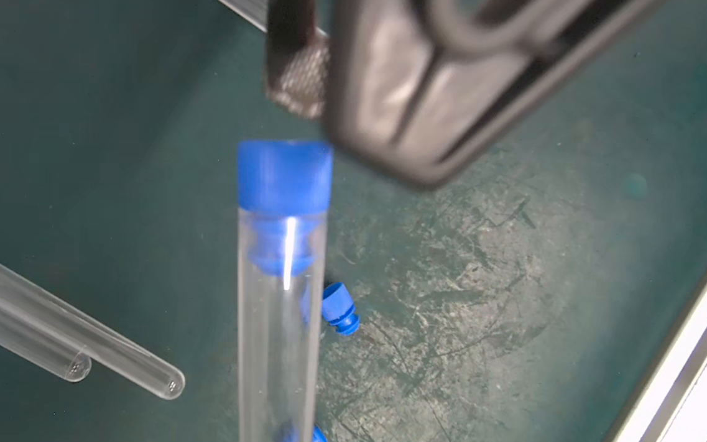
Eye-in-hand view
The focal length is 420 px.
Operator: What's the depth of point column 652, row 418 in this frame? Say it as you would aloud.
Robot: twenty-three centimetres
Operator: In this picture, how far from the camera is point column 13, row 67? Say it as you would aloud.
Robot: seventeen centimetres
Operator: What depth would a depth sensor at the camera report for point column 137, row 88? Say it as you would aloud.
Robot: eighteen centimetres
